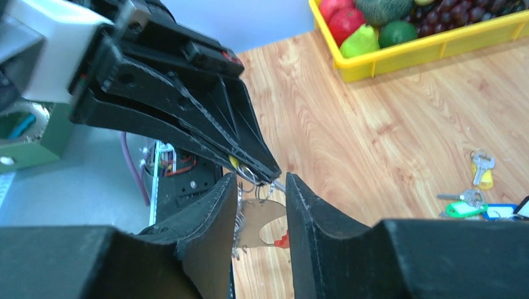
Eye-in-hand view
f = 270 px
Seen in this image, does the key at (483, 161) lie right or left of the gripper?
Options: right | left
right
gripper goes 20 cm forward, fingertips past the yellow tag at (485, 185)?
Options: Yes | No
Yes
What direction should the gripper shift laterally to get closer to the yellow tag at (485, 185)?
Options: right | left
right
